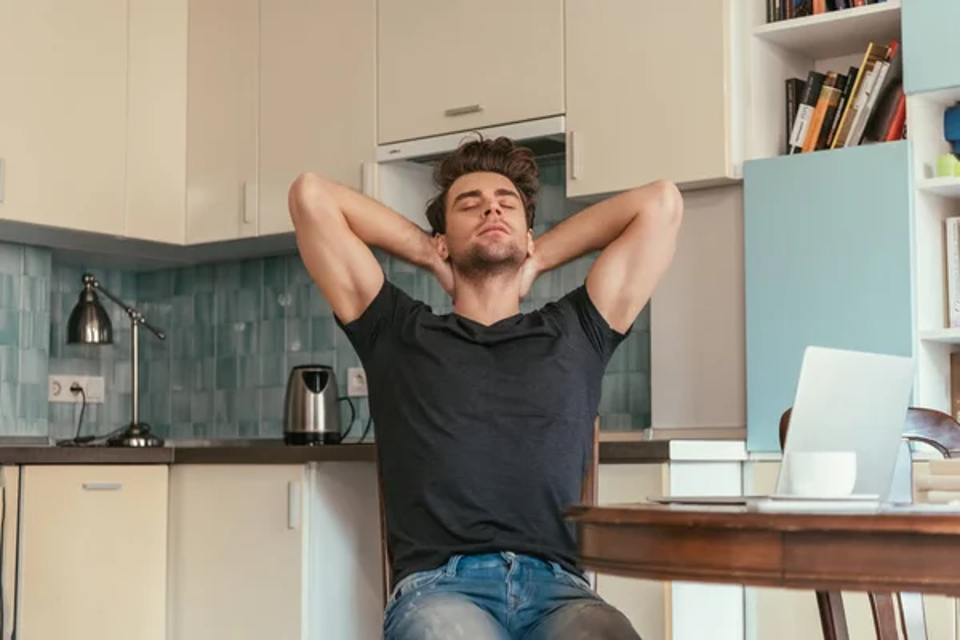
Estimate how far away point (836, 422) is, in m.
1.704
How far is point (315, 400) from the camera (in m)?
4.039
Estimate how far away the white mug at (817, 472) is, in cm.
157.5
